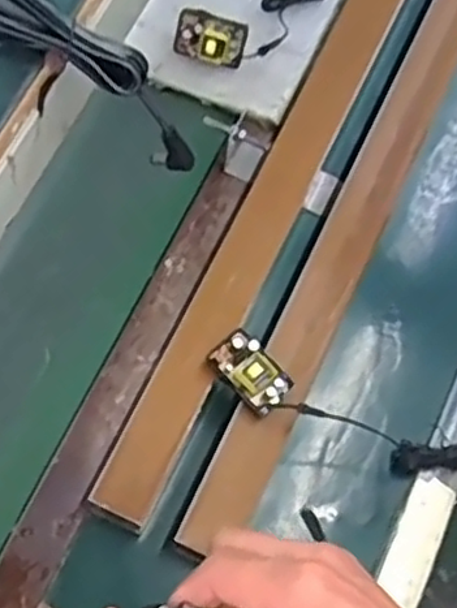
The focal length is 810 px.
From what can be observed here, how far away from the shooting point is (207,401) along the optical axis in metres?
0.733

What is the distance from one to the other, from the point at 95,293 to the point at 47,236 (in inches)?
2.82

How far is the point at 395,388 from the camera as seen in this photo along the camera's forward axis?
0.785m

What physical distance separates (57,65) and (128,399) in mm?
452

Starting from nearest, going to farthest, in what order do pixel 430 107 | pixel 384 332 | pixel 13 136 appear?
pixel 13 136
pixel 384 332
pixel 430 107

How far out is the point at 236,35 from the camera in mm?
897

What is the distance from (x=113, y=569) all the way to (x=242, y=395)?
0.195 metres

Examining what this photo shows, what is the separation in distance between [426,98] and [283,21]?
0.174 meters

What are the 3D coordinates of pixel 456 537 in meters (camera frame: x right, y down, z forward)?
(0.444, 0.455, 1.578)

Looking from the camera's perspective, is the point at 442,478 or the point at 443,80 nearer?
the point at 442,478

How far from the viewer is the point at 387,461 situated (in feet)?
2.510

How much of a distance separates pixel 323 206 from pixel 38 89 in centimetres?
55.7

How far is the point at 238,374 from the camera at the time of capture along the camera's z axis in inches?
27.48

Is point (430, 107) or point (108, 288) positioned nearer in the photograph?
point (108, 288)

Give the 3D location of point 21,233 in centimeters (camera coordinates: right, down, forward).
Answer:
(-19.2, -6.4, 76.1)

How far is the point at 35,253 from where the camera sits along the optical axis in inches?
30.38

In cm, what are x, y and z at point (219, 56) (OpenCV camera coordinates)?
(-1.2, -25.3, 90.1)

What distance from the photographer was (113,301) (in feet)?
2.662

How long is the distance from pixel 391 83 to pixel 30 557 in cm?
61.2

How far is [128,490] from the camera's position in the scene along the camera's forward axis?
675 mm

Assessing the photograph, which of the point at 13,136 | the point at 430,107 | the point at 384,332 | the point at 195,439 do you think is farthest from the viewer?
the point at 430,107

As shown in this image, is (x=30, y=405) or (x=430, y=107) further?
(x=430, y=107)

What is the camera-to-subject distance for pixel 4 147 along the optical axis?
338 millimetres
